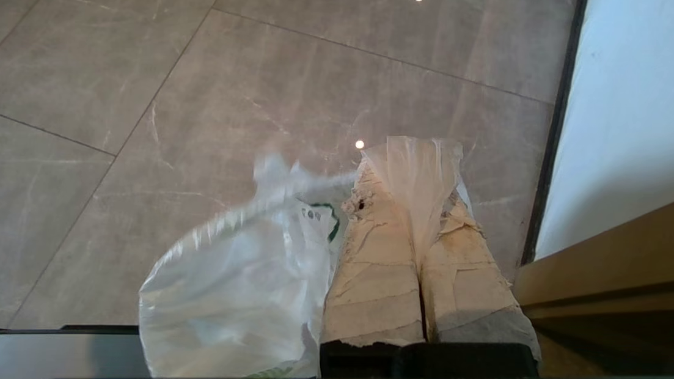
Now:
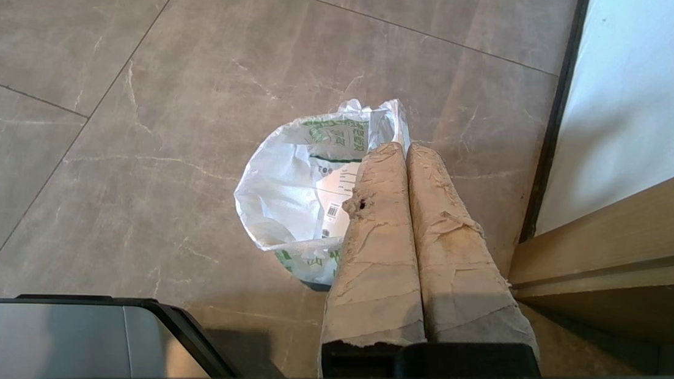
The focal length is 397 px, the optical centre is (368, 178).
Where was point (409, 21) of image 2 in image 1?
[411, 57]
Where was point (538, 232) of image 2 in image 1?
[538, 256]
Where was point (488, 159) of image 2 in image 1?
[489, 186]
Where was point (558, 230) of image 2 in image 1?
[559, 254]
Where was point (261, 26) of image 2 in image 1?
[273, 66]
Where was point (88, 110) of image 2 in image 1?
[116, 149]
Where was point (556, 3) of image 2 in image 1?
[550, 35]
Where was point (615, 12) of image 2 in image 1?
[602, 48]
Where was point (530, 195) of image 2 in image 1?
[530, 219]
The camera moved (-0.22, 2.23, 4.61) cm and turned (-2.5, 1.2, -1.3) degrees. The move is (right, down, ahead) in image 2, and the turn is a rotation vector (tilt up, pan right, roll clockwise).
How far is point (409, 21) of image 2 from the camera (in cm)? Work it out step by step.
Same point in image 1: (411, 57)
Lens distortion: small
Corrected for the turn = (411, 57) rotated by (2.5, -1.2, 1.3) degrees = (406, 39)
Shift in y = 39 - 21 = 18 px
Pixels from centre = 39 - 178 = -139 px
Depth = (focal length * move down - pixels from centre * move ahead) / shift = (397 * 2.23 - (-139) * 4.61) / 18 = (885.31 - (-640.79)) / 18 = 1526.1 / 18 = 84.8 cm
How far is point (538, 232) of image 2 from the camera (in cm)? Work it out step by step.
Same point in image 1: (538, 256)
Lens distortion: small
Corrected for the turn = (538, 256) rotated by (2.5, -1.2, 1.3) degrees = (525, 241)
Shift in x = 525 - 538 = -13 px
Pixels from centre = 525 - 368 = 157 px
Depth = (focal length * move right - pixels from centre * move ahead) / shift = (397 * (-0.22) - 157 * 4.61) / (-13) = (-87.34 - 723.77) / (-13) = -811.11 / (-13) = 62.4 cm
